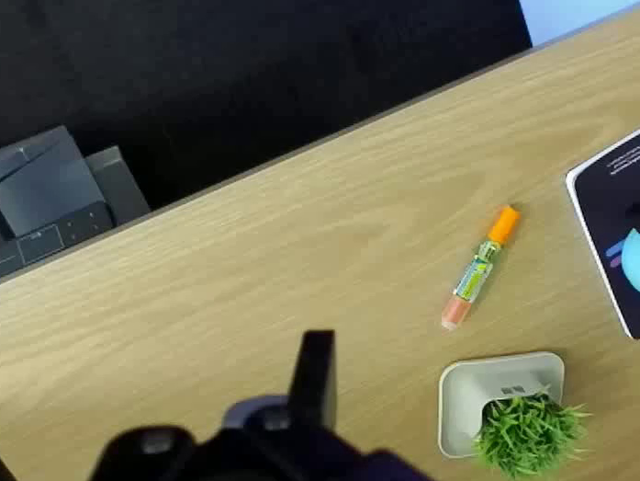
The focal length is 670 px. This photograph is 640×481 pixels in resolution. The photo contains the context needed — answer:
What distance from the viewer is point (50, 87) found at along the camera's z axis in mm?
1371

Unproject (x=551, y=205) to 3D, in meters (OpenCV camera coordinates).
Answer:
(0.229, -0.035, 0.647)

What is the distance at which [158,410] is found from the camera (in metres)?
0.658

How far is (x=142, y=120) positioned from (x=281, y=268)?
2.860ft

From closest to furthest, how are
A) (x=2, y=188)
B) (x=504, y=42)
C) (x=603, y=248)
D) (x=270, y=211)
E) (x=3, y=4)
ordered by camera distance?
(x=270, y=211), (x=603, y=248), (x=2, y=188), (x=3, y=4), (x=504, y=42)

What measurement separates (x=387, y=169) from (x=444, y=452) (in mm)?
317

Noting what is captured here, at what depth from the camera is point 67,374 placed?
2.092ft

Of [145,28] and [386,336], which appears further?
[145,28]

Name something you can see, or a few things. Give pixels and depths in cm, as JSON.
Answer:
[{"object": "tray", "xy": [458, 418], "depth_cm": 70.1}]

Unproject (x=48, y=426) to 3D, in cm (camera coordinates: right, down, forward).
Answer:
(-24.8, 17.2, 64.8)

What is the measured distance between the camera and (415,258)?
646mm

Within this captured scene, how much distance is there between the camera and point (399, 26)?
1.409 metres

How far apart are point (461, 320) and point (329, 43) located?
889 mm

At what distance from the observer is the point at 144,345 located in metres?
0.639

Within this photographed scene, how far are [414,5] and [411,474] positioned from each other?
1421 mm

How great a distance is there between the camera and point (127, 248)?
613 millimetres

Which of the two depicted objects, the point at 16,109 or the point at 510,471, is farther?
the point at 16,109

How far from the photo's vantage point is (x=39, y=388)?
2.092ft
